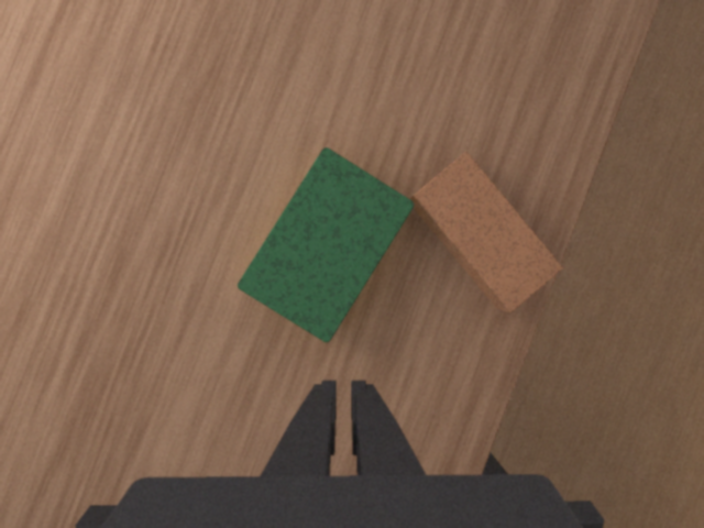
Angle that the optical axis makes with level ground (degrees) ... 88°
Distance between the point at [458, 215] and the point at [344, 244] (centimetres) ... 7.8cm
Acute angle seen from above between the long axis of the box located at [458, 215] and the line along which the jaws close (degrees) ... 50°
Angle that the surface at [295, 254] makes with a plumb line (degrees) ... 90°
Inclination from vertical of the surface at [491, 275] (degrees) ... 89°
